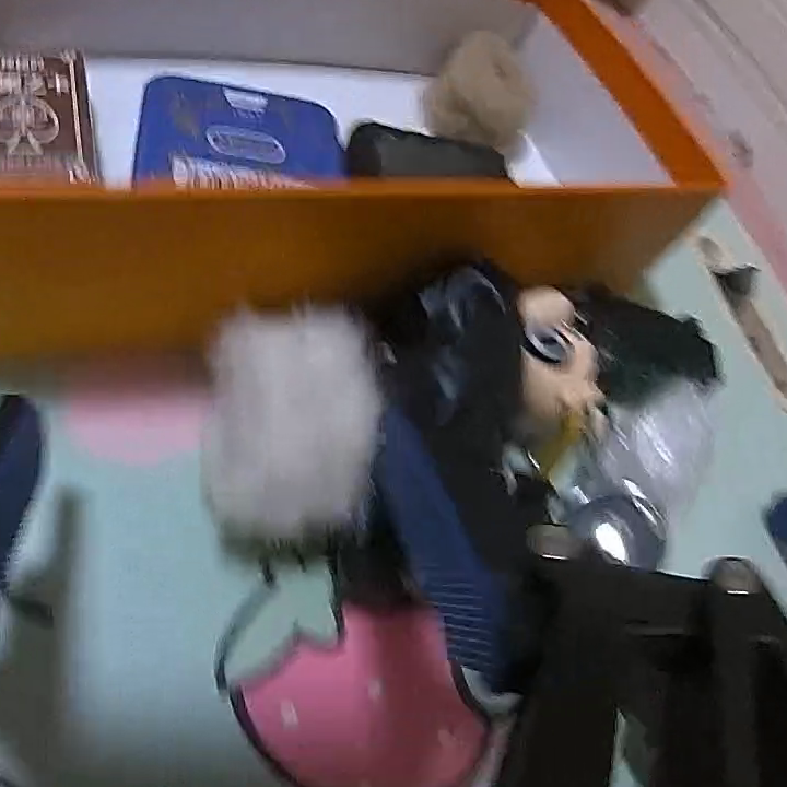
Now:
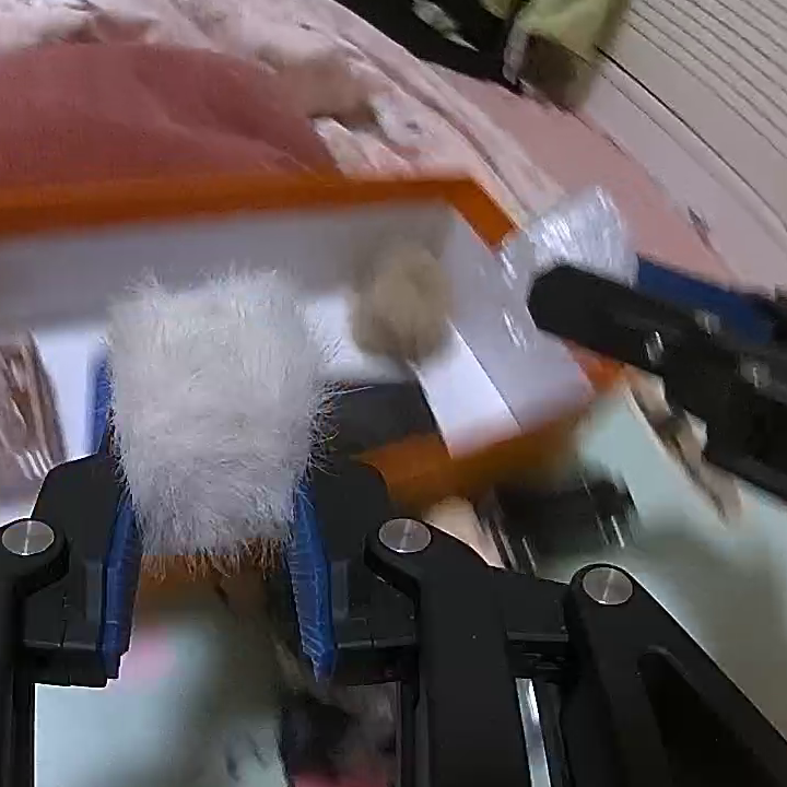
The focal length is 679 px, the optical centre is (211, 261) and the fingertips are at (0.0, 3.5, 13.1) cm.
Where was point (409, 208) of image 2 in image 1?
[496, 0]
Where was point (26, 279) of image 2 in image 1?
[78, 2]
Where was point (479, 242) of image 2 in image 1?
[565, 43]
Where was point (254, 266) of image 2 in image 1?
[326, 40]
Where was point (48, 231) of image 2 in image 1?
out of view
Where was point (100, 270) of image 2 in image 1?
[161, 7]
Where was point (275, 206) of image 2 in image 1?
out of view
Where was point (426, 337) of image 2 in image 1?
[507, 127]
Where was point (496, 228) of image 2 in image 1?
[584, 32]
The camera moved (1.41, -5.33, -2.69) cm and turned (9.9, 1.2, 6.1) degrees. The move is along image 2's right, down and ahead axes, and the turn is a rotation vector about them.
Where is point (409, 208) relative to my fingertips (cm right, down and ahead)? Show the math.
Match in image 1: (496, 0)
Lens distortion: too large to triangulate
Estimated depth: about 29.4 cm
Right of the camera: about 8.9 cm
Down from the camera: about -2.4 cm
From the fingertips = (right, down, depth) - fingertips = (8.9, -2.4, 29.4) - (0.0, 3.5, 13.1) = (8.9, -5.9, 16.3) cm
Between the fingers? no
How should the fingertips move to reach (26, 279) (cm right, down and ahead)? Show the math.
Match in image 1: (78, 2)
Lens distortion: too large to triangulate
Estimated depth: about 25.5 cm
Right of the camera: about -7.1 cm
Down from the camera: about 0.7 cm
From the fingertips = (right, down, depth) - fingertips = (-7.1, 0.7, 25.5) - (0.0, 3.5, 13.1) = (-7.1, -2.8, 12.4) cm
Between the fingers? no
